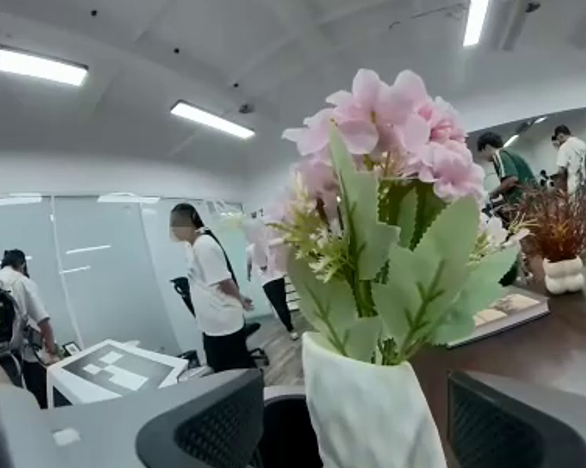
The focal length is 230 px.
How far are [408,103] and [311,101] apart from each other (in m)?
4.366

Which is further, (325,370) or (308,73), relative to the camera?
(308,73)

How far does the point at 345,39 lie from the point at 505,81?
2524 millimetres

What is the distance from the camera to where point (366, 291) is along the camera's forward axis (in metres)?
0.102

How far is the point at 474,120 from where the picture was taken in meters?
2.677

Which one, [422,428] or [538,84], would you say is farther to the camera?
[538,84]

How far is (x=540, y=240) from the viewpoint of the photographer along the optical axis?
13.28 inches

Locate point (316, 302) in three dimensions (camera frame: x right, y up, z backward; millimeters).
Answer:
(11, -33, -110)

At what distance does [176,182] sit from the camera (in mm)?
3655

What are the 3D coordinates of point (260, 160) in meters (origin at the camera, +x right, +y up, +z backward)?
(-0.637, 1.370, -4.459)

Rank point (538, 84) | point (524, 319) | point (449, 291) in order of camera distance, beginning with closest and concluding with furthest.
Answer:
point (449, 291) < point (524, 319) < point (538, 84)

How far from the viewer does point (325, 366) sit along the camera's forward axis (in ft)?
0.299

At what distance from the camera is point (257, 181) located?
4.543 m

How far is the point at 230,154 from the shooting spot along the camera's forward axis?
4559 mm

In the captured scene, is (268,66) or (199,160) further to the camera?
(199,160)

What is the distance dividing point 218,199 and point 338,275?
4348mm

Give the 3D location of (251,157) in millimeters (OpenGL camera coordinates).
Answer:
(-831, 1459, -4555)

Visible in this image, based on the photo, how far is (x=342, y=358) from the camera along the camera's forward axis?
0.090m

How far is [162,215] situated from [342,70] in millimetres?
3420

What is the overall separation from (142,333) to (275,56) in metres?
3.918

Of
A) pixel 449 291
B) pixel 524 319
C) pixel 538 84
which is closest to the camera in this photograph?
pixel 449 291

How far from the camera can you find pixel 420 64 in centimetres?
293.0

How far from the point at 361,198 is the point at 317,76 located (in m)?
4.077
